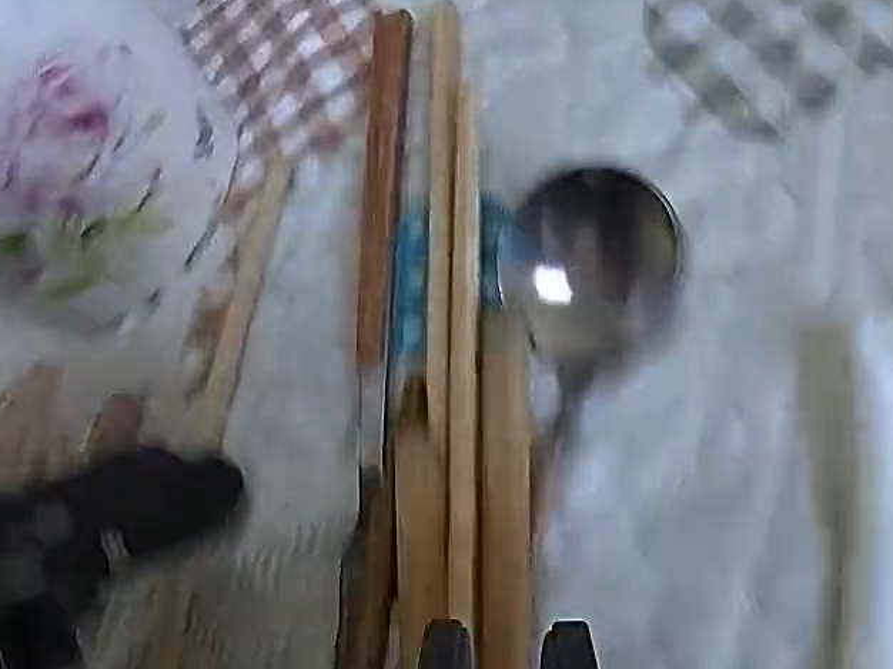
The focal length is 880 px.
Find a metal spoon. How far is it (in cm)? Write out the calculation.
Position in the image: (594, 248)
Endpoints: (527, 323), (675, 292)
Size in the image = √((675 - 527)² + (323 - 292)²) = 151 px
Actual size ≈ 3.0 cm
Depth = focal length · actual size / size in the image = 880 · 3.0 / 151 = 17.5 cm
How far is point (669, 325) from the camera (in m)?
0.172
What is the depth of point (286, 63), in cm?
25.2
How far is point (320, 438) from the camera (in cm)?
19.5
